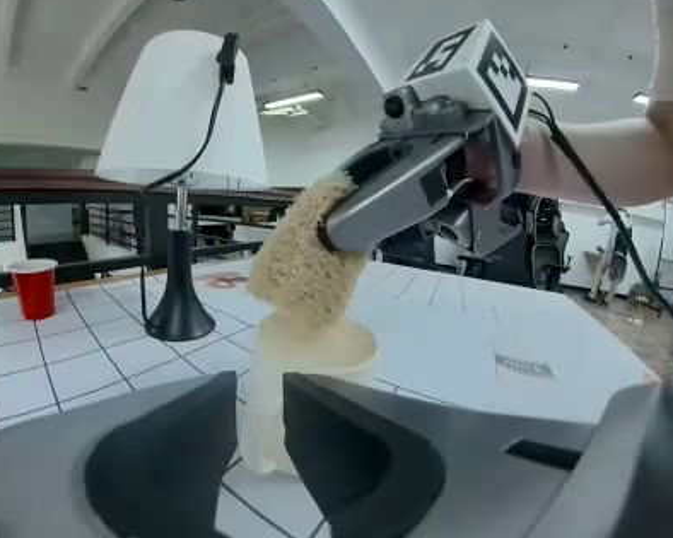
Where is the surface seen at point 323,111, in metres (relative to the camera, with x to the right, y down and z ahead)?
(-0.128, -3.226, 4.815)

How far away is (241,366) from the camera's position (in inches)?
10.20

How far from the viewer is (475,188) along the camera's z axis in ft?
0.60

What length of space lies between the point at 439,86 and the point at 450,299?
1.794 feet

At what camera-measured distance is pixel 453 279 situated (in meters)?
0.84

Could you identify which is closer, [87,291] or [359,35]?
[87,291]

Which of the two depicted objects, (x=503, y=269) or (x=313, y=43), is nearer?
(x=503, y=269)

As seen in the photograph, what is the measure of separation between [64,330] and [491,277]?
2028 millimetres

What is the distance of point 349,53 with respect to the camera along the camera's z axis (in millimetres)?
1597

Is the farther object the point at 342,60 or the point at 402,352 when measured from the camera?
the point at 342,60

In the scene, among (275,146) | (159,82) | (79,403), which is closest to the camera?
(79,403)

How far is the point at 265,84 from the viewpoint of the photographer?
13.015 ft

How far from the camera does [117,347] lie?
22.0 centimetres

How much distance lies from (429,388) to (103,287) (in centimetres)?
54.2

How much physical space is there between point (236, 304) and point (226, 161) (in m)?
0.27

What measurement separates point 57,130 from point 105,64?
172.3 centimetres

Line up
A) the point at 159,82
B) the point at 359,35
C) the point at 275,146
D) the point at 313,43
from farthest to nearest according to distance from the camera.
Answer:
the point at 275,146 → the point at 313,43 → the point at 359,35 → the point at 159,82

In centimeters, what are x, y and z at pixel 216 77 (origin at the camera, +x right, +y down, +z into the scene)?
(-10.9, -19.1, 19.5)

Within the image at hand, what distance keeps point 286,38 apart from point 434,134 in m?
4.12

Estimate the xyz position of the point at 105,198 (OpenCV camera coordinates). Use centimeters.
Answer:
(-54.8, -16.7, 44.2)

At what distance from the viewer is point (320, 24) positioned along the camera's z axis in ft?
4.09

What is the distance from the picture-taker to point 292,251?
14.4 cm

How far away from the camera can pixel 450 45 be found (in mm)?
155
